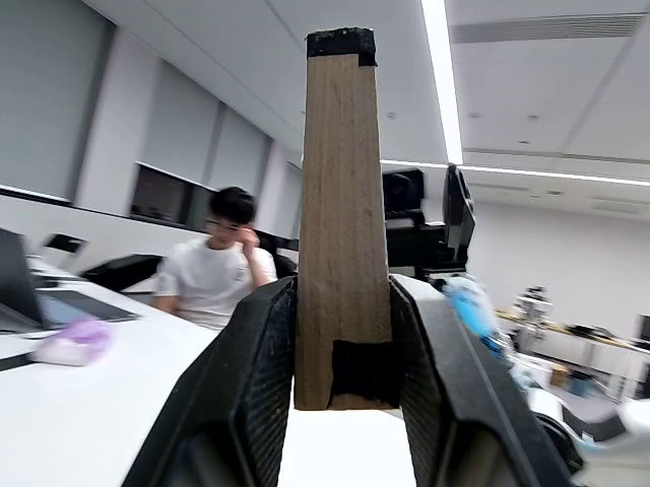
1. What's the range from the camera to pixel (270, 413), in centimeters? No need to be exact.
6 centimeters
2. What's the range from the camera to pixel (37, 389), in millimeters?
516 millimeters
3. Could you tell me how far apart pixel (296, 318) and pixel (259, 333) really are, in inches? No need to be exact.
1 inch
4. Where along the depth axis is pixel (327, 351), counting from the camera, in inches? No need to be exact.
3 inches
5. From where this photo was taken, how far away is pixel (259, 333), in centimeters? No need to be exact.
6 centimeters
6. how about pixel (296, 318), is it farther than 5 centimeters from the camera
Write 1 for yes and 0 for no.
1
